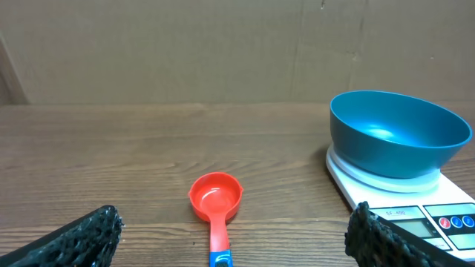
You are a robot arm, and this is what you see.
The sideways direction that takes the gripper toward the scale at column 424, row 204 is right.
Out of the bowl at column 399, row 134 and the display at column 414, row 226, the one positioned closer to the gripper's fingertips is the display.
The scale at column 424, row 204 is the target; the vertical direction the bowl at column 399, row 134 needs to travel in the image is down.
